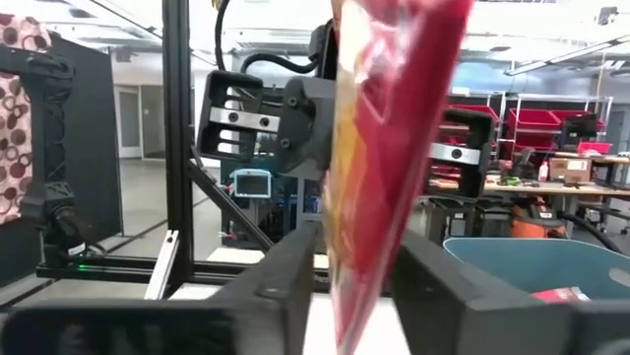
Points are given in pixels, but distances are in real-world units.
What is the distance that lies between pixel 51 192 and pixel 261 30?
156.07 inches

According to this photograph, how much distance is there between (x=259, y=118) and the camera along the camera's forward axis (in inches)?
8.02

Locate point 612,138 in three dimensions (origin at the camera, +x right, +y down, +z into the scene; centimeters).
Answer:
(350.2, -48.2, 373.9)

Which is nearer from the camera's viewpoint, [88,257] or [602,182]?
[88,257]

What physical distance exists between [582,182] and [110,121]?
4.48 meters

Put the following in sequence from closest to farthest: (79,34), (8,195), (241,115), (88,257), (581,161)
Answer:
1. (241,115)
2. (88,257)
3. (8,195)
4. (581,161)
5. (79,34)

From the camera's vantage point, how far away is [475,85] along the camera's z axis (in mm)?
4361

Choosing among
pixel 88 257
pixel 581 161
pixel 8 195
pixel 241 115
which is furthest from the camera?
pixel 581 161

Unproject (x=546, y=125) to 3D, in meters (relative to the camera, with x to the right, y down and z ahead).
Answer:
(2.772, -0.645, 3.806)

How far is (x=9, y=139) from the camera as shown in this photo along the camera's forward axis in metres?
2.04

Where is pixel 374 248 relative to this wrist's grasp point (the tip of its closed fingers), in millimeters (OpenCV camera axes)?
(3, -3, -36)

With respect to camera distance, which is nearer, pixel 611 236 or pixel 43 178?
pixel 43 178

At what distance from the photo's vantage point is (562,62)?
423.1cm

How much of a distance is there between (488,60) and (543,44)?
28.17 inches

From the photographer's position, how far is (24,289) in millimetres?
2192

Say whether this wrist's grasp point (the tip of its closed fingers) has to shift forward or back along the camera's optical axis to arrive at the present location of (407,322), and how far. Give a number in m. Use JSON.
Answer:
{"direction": "back", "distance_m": 0.025}

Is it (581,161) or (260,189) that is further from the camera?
(581,161)

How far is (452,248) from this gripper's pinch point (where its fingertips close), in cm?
46.9

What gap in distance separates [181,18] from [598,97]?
5.25 meters

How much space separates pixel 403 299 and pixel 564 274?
63.6cm

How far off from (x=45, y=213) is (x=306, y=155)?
63.1 cm

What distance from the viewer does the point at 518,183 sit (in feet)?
9.36

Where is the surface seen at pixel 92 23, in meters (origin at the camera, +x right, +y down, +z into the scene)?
(-2.588, -1.797, 3.640)

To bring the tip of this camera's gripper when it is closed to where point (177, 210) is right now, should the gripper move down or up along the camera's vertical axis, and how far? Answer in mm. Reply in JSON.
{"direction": "down", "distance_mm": 37}

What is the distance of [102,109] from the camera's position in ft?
9.48

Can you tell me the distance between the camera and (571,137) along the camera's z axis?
3.56 metres

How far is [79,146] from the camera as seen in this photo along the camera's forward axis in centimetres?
261.9
